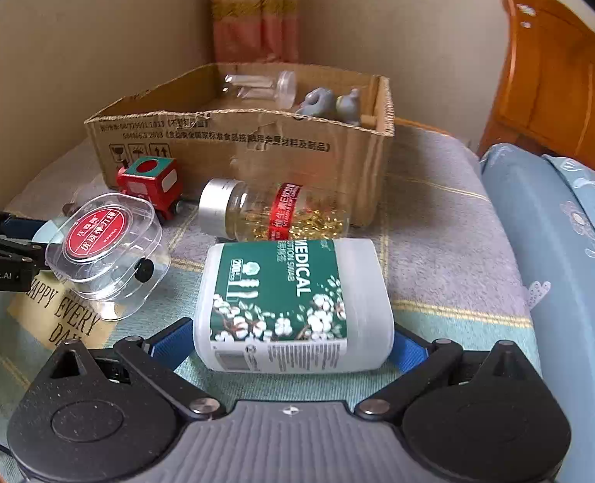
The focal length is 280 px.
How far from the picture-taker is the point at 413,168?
0.28m

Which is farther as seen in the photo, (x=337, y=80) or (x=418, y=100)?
(x=418, y=100)

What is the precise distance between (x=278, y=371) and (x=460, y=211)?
0.22m

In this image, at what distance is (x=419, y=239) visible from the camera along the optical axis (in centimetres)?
20.4

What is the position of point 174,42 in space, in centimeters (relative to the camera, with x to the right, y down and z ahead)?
(-29.0, -48.7, 52.4)

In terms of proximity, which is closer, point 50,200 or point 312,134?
point 312,134

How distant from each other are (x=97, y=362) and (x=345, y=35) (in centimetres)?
106.4

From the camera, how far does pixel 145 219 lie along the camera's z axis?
149mm

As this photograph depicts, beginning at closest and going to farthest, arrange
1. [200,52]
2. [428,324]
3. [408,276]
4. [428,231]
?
[428,324] < [408,276] < [428,231] < [200,52]

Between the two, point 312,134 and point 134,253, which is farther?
point 312,134

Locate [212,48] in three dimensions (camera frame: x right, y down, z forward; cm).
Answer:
(-24.4, -57.2, 68.1)

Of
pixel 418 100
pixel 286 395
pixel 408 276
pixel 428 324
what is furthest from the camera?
pixel 418 100

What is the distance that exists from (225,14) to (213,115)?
644 mm

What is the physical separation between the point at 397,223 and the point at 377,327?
12.6 cm

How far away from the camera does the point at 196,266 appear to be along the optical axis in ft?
0.58

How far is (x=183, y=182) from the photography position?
0.21 meters

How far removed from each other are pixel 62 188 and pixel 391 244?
13.21 inches

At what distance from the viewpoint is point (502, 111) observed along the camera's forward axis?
65.0 centimetres

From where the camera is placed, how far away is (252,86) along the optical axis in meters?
0.34

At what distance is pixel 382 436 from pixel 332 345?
0.06 m

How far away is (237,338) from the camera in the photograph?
10.4 centimetres

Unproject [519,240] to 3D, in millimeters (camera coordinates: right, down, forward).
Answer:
(510, -10, 516)

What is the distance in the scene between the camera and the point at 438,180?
26.9 cm
